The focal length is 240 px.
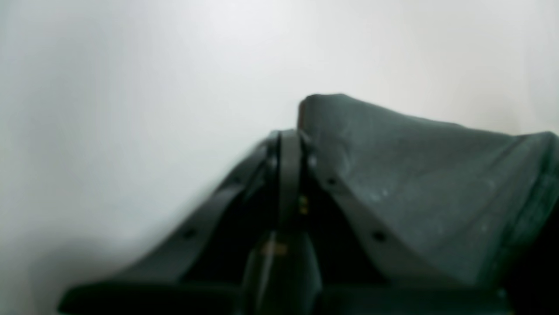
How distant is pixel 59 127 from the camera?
0.252 feet

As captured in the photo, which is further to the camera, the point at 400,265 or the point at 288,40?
the point at 288,40

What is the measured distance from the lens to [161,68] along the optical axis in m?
0.084

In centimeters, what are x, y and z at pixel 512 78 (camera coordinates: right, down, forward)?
(15.9, -5.7, 16.3)

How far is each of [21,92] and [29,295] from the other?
0.237 feet

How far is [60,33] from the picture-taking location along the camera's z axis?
7.2 centimetres

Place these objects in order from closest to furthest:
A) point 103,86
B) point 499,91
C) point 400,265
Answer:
1. point 400,265
2. point 103,86
3. point 499,91

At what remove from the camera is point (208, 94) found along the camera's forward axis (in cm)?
9.2

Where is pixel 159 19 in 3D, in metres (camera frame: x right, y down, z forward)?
(-0.043, -0.049, 0.082)

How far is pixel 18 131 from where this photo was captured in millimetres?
73

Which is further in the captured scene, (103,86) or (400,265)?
(103,86)

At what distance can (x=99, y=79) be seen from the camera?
7.8 cm

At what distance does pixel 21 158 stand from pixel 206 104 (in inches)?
2.39

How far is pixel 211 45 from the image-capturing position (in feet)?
0.294

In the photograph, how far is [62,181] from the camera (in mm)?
80

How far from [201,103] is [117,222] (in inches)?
2.16

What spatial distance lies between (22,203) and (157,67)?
0.063m

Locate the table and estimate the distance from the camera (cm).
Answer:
(131, 88), 8.2 cm
